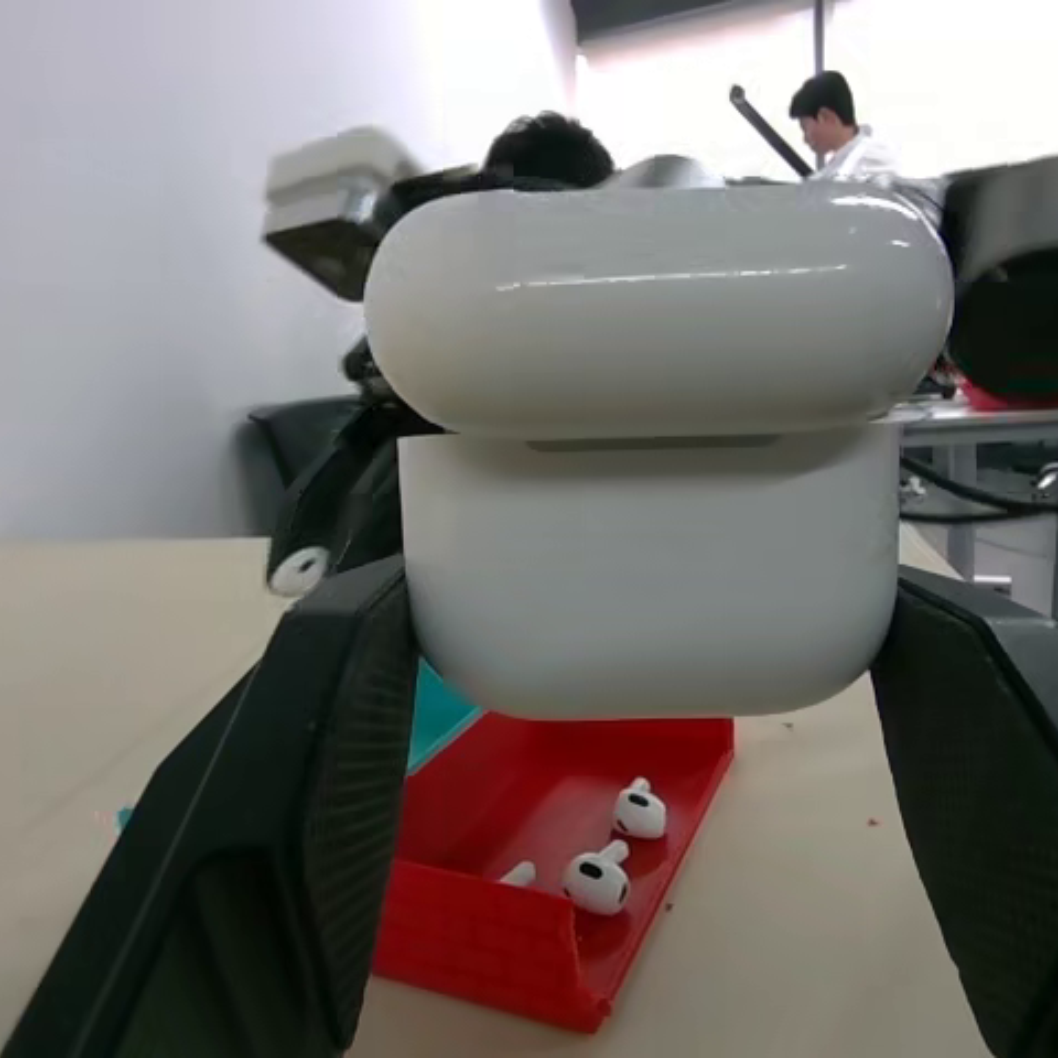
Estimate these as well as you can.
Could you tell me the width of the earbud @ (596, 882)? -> 1.9 cm
